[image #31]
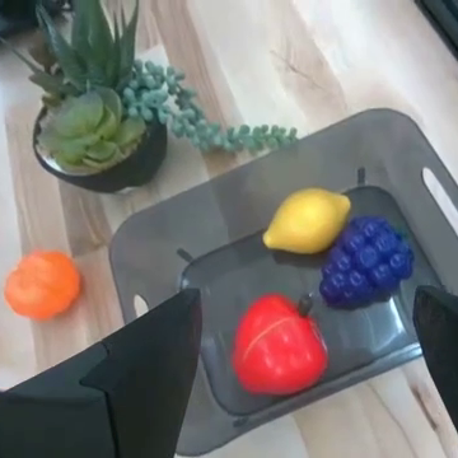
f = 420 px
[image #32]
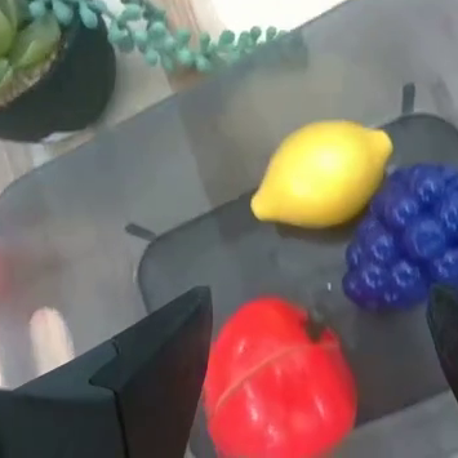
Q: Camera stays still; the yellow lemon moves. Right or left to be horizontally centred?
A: left
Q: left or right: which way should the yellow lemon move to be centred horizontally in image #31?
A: left
